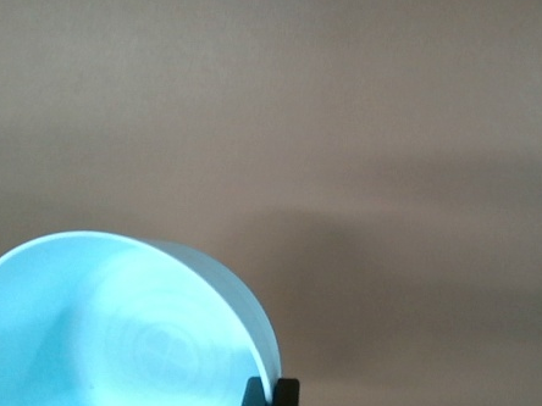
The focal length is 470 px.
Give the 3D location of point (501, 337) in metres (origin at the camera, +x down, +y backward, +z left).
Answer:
(0.091, -0.304, -0.156)

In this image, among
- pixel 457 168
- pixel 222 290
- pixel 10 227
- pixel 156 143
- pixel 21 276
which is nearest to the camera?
pixel 222 290

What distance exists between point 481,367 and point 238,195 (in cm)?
20.4

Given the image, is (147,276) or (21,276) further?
(147,276)

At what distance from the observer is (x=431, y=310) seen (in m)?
0.31

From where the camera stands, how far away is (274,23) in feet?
0.94

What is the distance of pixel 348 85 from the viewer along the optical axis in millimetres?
287

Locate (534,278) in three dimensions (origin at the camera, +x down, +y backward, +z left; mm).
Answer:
(49, -294, -172)

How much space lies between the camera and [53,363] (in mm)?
193

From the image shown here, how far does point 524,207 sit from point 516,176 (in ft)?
0.07

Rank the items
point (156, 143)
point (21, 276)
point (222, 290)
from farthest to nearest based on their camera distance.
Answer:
1. point (156, 143)
2. point (21, 276)
3. point (222, 290)

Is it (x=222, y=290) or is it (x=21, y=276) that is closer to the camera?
(x=222, y=290)

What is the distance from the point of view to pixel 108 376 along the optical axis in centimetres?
20.0

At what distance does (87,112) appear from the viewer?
314mm

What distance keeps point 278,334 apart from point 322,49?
18.9cm

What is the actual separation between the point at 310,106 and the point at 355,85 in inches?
1.17

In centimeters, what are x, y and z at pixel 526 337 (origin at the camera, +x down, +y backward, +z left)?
(9.1, -30.1, -17.3)

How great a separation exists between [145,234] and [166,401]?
5.74 inches

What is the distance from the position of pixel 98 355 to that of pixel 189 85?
0.17m

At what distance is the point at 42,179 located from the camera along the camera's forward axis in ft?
1.07

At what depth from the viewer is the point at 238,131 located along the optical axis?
30.2cm

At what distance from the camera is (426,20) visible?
0.27 metres

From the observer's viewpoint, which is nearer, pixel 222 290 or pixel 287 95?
pixel 222 290
